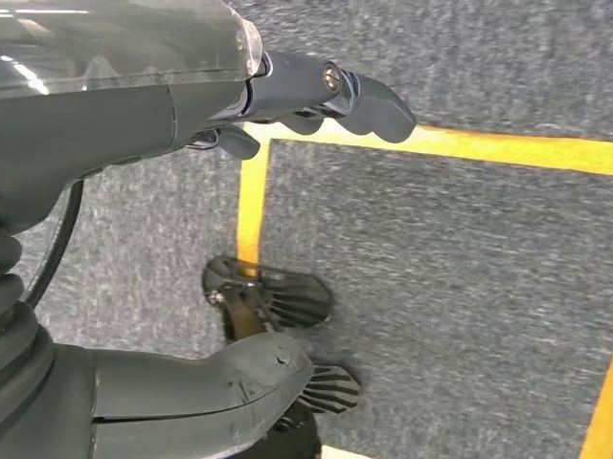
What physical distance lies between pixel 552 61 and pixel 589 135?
0.04 m

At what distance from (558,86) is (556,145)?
2.9 centimetres

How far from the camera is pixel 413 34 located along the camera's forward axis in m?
0.21

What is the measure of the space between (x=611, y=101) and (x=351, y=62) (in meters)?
0.13

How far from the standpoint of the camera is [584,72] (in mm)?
197

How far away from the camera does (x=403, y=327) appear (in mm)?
257

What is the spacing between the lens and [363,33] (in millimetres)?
216

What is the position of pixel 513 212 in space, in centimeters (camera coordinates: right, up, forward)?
(11.1, 0.9, 22.2)

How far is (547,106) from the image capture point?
0.672 ft

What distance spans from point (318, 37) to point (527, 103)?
11.2 cm

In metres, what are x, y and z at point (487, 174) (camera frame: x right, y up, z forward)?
(0.096, 0.029, 0.220)

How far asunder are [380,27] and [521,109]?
0.08 meters

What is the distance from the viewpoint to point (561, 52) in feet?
0.65

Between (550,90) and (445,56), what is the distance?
0.174 ft

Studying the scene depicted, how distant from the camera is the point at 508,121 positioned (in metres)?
0.21

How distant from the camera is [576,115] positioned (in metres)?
0.20

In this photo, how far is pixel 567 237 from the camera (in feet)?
0.72

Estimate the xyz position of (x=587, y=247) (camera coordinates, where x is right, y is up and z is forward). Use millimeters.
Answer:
(148, -9, 218)
